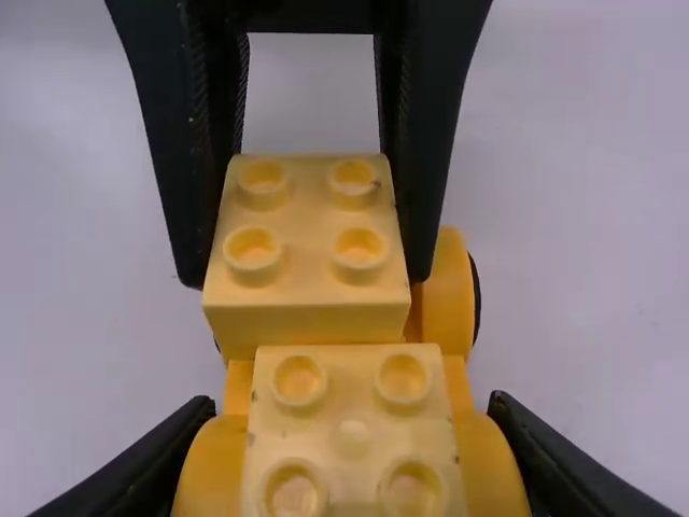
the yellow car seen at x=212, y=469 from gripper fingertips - 3.7 cm
